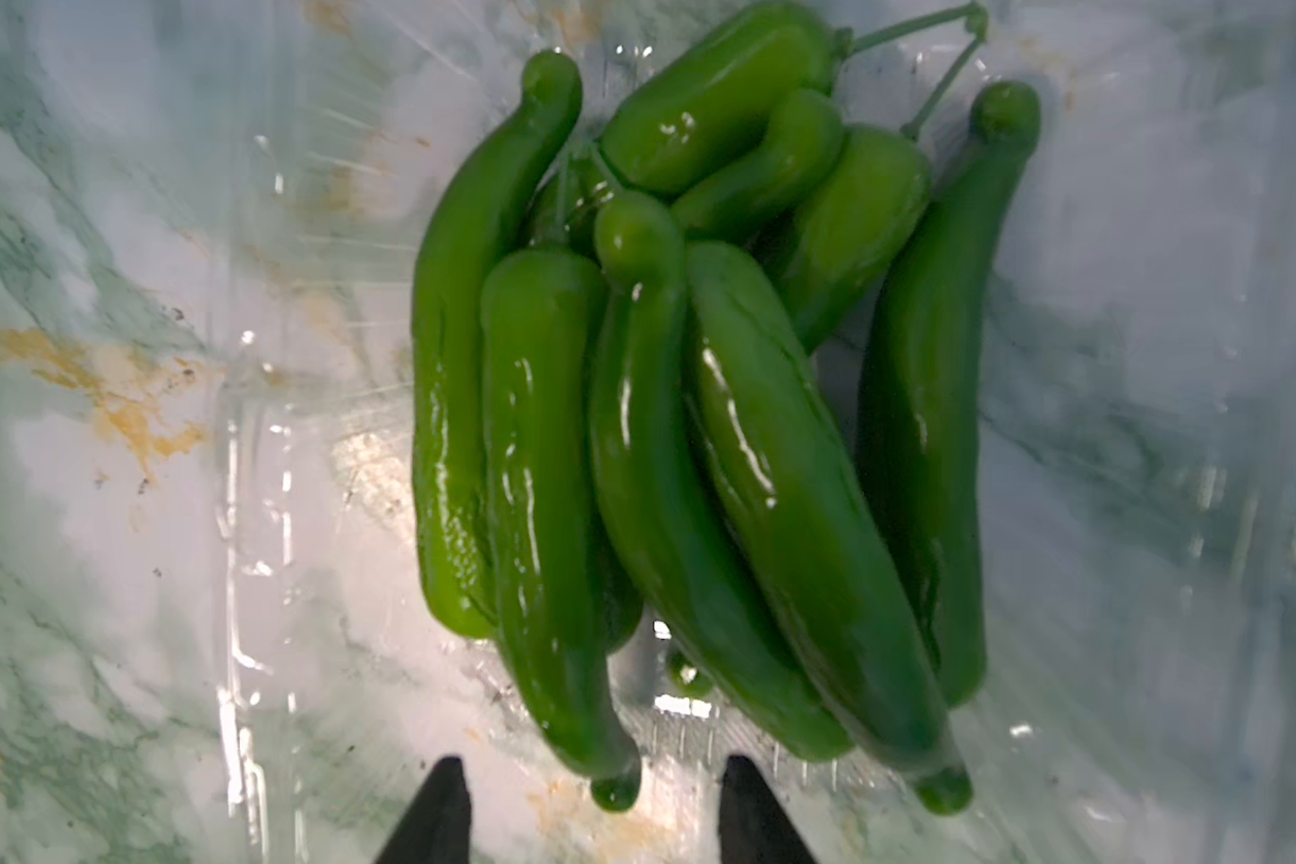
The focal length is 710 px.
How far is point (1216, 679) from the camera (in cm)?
13.3
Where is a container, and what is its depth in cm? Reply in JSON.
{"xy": [1251, 849], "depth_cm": 13.5}
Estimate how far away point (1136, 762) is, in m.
0.137
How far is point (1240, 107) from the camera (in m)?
0.123
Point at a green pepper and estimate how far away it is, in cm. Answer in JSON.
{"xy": [664, 526], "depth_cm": 10.3}
